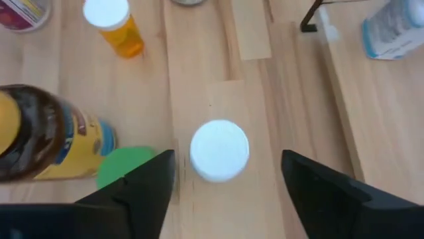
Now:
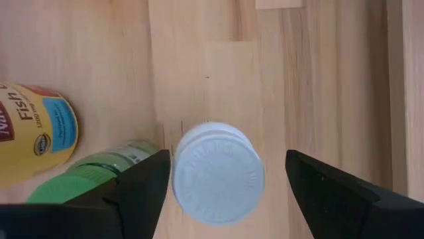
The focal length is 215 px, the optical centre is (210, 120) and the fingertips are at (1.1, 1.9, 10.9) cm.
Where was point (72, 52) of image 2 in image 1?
[115, 93]
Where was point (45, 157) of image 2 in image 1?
[97, 156]
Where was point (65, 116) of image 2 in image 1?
[109, 133]
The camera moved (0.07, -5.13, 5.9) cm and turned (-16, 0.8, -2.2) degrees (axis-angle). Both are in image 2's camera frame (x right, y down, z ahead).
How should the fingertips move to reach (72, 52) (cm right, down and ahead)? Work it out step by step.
Same point in image 1: (115, 93)
Lens distortion: small
With the camera's turn undone = (115, 93) rotated by (16, -0.8, 2.2) degrees = (106, 23)
Disparity in x = 106 - 72 = 34 px
Pixels from centre = 106 - 210 = -104 px
Depth = (focal length × move right - pixels from centre × move ahead) / disparity = (215 × 0.07 - (-104) × 5.9) / 34 = (15.05 - (-613.6)) / 34 = 628.65 / 34 = 18.5 cm
Right of the camera = (x - centre x) × depth / focal length = (72 - 210) × 18.5 / 215 = -11.9 cm
Down from the camera = (y - centre y) × depth / focal length = (52 - 120) × 18.5 / 215 = -5.9 cm
From the fingertips = (right, down, depth) - fingertips = (-11.9, -5.9, 18.5) - (1.1, 1.9, 10.9) = (-13.0, -7.8, 7.6) cm
Would closing now pinch that exact spot? no
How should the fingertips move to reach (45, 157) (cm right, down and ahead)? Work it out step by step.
Same point in image 1: (97, 156)
Lens distortion: small
With the camera's turn undone = (97, 156) rotated by (16, -0.8, 2.2) degrees = (94, 91)
Disparity in y = 91 - 157 = -66 px
Pixels from centre = 91 - 120 = -29 px
Depth = (focal length × move down - pixels from centre × move ahead) / disparity = (215 × (-5.13) - (-29) × 5.9) / (-66) = (-1102.95 - (-171.1)) / (-66) = -931.85 / (-66) = 14.1 cm
Right of the camera ≈ -11.0 cm
Down from the camera ≈ 2.4 cm
From the fingertips = (right, down, depth) - fingertips = (-11.0, 2.4, 14.1) - (1.1, 1.9, 10.9) = (-12.1, 0.5, 3.2) cm
Would closing now pinch that exact spot? no
